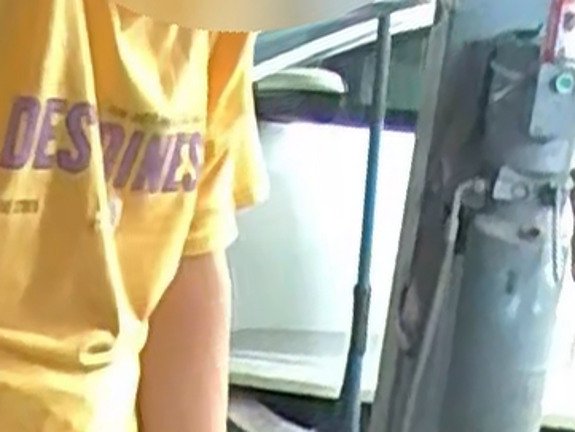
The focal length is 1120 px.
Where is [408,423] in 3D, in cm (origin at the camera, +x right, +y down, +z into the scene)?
(22.6, 38.6, 210.2)

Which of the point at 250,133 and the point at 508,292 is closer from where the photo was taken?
the point at 250,133

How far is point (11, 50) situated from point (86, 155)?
0.112 m

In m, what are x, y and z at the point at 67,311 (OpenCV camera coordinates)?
(-0.136, 0.059, 0.697)

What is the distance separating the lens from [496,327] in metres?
1.905

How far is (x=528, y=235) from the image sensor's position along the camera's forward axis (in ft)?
6.129

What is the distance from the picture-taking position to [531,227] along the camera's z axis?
1.862m

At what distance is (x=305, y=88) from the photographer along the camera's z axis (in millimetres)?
2967

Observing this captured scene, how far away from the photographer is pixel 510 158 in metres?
1.903

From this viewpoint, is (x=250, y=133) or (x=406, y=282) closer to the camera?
(x=250, y=133)

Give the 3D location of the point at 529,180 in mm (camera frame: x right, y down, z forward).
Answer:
(417, -60, 1928)

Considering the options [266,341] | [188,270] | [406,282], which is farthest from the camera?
[266,341]

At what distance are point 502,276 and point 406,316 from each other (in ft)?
0.876

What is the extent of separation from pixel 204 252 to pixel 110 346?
0.161 m

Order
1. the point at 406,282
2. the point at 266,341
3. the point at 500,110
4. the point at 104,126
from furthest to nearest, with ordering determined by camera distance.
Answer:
the point at 266,341 → the point at 406,282 → the point at 500,110 → the point at 104,126

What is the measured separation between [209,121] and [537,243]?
1168mm

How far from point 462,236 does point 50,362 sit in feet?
4.435

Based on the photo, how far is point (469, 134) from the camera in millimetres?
1910

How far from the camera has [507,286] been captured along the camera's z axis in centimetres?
188.5

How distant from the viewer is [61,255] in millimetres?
680

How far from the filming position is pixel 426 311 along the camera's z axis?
2037 millimetres

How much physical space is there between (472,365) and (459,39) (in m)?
0.605

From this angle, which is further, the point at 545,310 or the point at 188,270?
the point at 545,310
